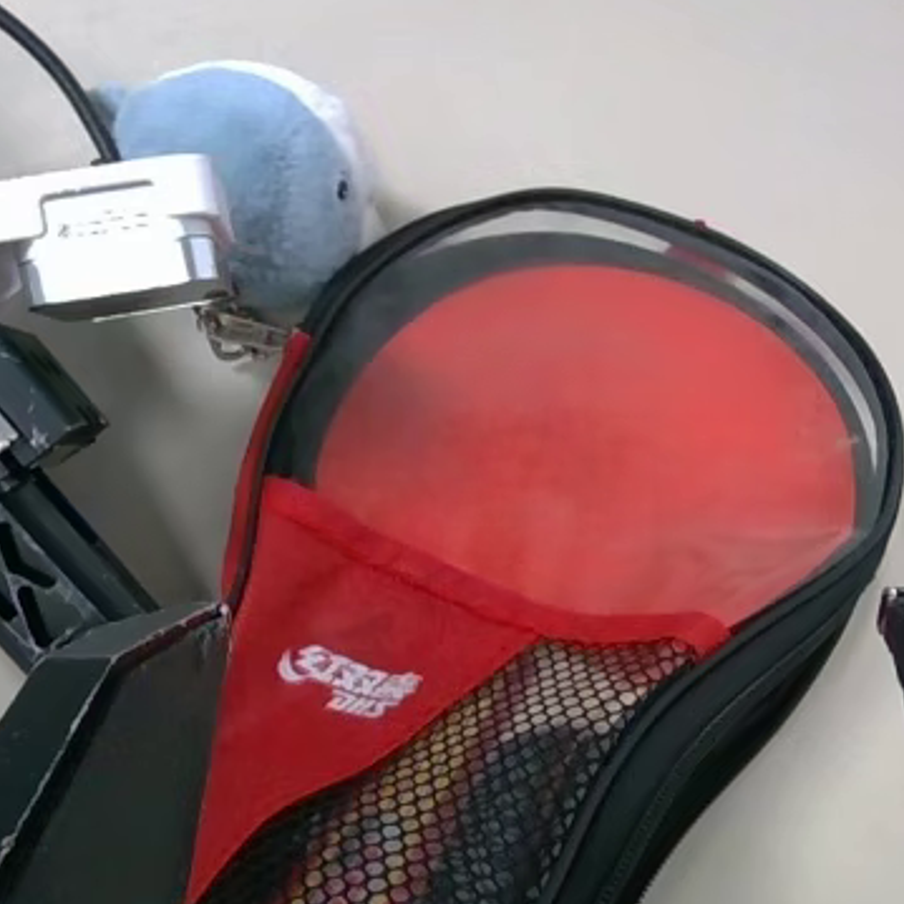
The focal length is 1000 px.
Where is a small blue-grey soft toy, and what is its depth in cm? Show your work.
Pixel: (283, 144)
Edges: (185, 69), (342, 266)
Span in the image = √((342 − 185)² + (266 − 69)²) = 252 px
Physical span ≈ 6.9 cm
Depth = focal length × physical span / span in the image = 1000 × 6.9 / 252 = 27.4 cm
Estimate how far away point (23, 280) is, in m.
0.191
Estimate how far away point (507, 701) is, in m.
0.230
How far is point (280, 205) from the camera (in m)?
0.271
